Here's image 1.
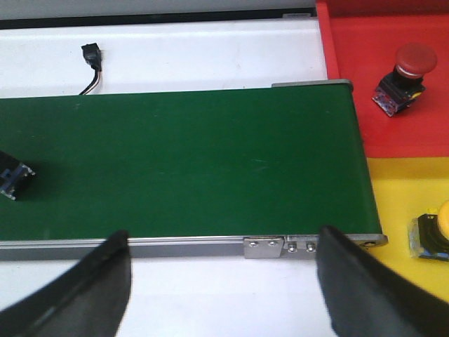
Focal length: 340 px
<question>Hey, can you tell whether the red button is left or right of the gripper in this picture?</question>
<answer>Right</answer>
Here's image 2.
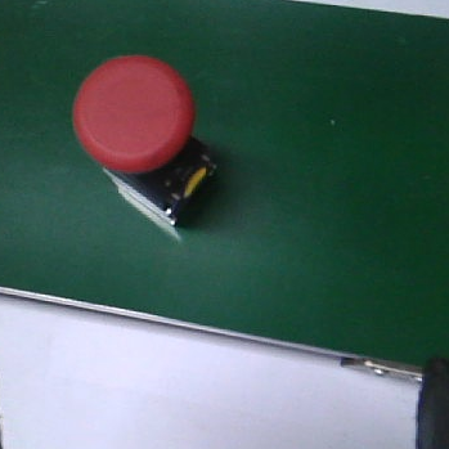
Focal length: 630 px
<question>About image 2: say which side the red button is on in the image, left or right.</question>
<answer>Left</answer>
